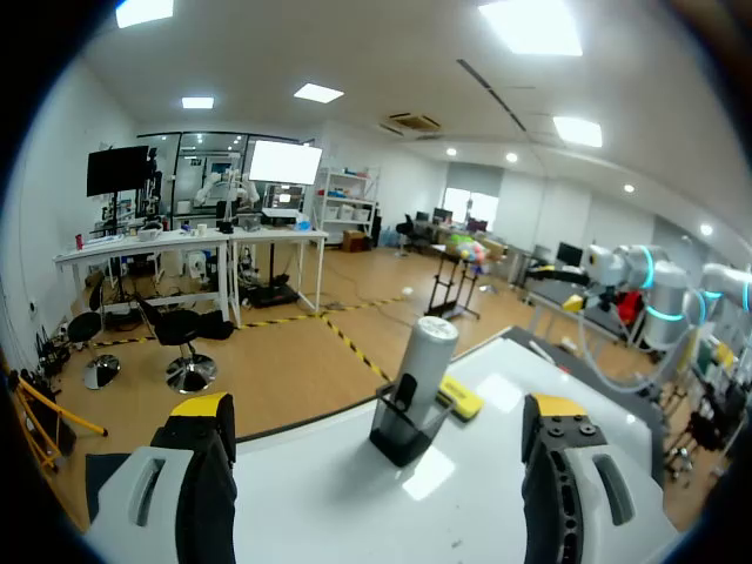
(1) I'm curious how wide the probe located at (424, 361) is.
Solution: 4.6 centimeters
